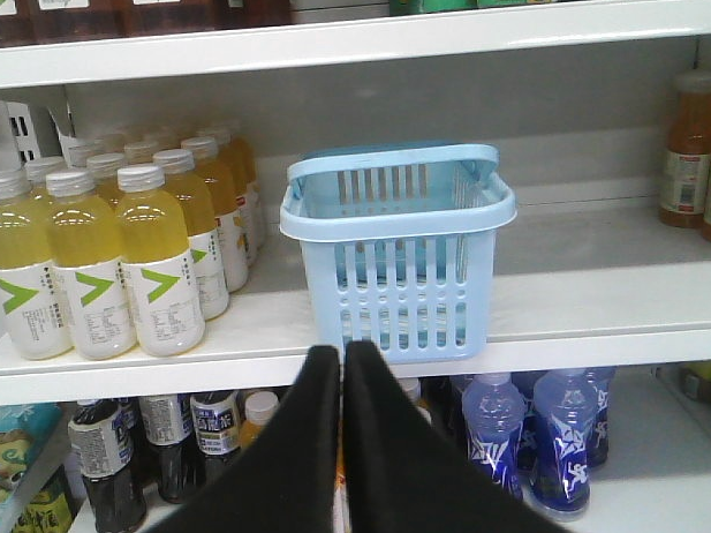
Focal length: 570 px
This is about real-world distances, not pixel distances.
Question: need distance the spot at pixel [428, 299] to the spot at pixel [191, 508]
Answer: roughly 43.3 cm

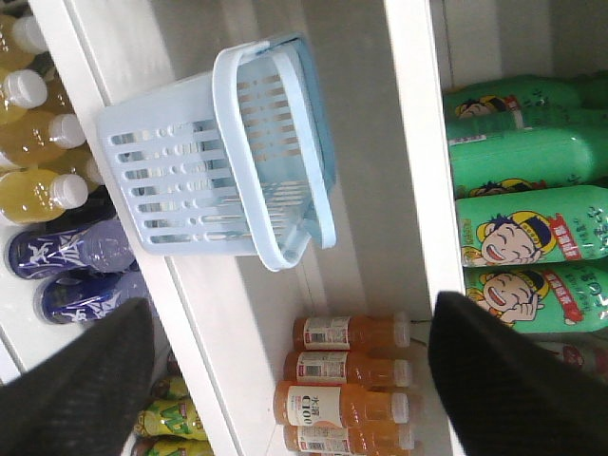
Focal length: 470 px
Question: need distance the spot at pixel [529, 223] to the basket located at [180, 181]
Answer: roughly 30.3 cm

